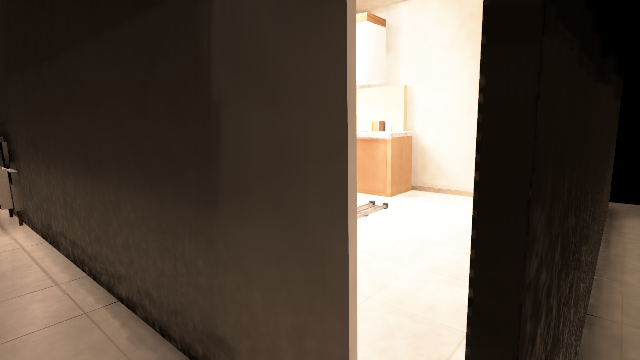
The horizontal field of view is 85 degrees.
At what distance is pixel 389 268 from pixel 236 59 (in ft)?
6.52

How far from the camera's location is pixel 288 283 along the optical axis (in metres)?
1.09

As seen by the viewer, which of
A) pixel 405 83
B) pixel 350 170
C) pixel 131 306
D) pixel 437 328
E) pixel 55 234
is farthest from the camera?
pixel 405 83

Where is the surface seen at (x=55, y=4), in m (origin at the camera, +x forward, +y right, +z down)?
(2.226, -1.685, -1.118)

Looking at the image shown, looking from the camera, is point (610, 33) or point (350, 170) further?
point (610, 33)

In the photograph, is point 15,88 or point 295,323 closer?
point 295,323

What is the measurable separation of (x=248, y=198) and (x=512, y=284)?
0.90m

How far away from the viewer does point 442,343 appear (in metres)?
1.72

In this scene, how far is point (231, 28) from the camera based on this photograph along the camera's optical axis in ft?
3.63

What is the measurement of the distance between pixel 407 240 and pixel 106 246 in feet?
7.81

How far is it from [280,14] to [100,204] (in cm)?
185.8

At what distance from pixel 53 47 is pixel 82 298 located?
5.559ft

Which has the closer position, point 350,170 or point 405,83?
point 350,170

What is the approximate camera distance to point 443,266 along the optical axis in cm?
262.5

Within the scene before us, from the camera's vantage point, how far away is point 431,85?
5140mm

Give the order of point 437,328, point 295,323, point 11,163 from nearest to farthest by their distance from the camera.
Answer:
point 295,323, point 437,328, point 11,163

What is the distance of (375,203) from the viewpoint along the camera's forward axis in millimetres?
4685

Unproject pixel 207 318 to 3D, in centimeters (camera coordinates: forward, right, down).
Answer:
(147.3, -47.4, 58.4)

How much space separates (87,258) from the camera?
2.54 metres

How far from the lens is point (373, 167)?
5.15 meters

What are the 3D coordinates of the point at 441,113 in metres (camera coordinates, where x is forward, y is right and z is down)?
(5.100, 1.773, -0.970)

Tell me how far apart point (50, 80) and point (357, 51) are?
3.80m

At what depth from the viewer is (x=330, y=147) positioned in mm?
910
